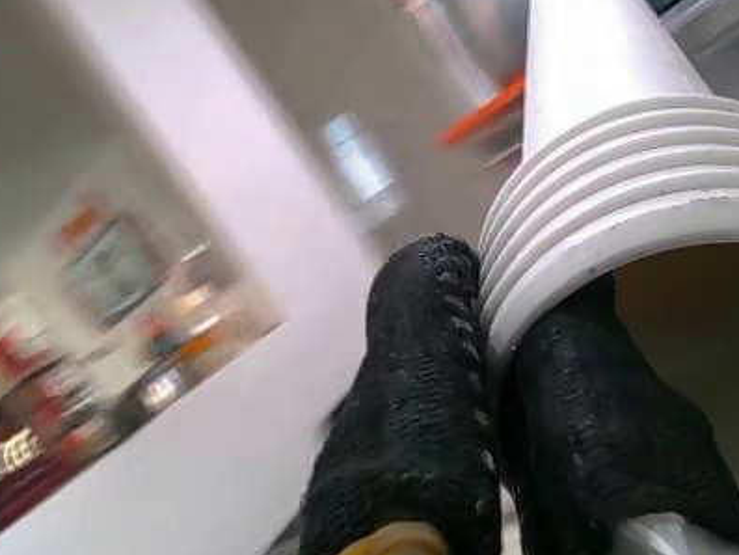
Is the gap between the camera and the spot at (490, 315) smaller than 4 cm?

nope

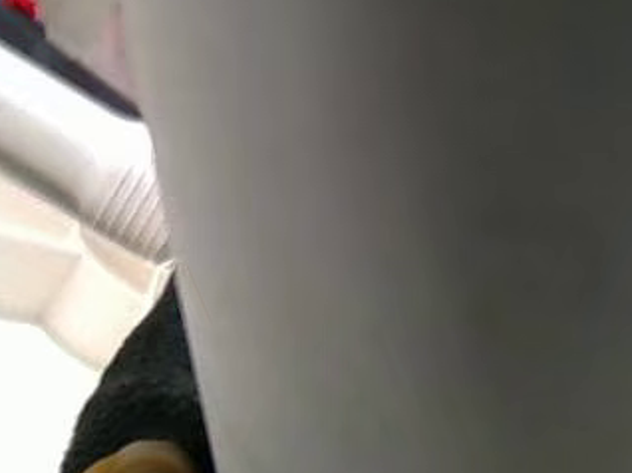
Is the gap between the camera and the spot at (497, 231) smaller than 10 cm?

yep

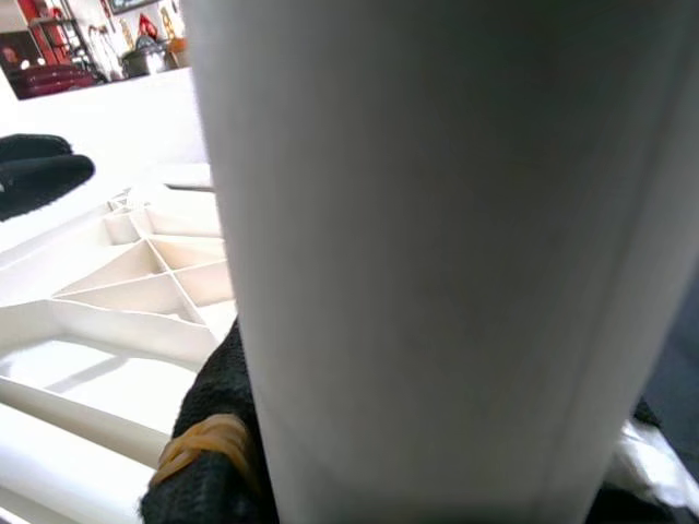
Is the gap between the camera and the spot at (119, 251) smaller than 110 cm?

yep

